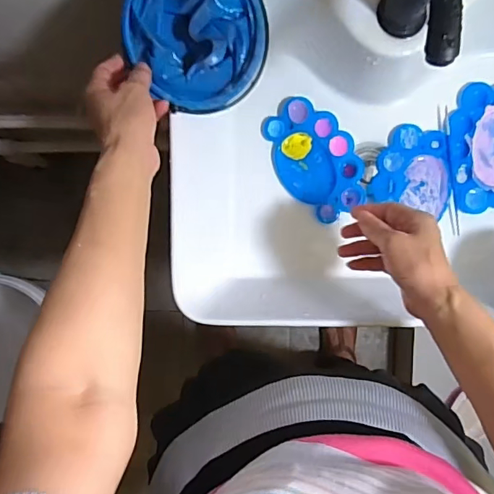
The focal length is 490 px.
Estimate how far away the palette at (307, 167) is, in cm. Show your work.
Opposite edges: (279, 104), (350, 210)
Real span ≈ 16.2 cm
Span in the image = √((350 - 279)² + (210 - 104)²) = 128 px
Distance from the camera = focal length × real span / span in the image = 490 × 16.2 / 128 = 62.0 cm
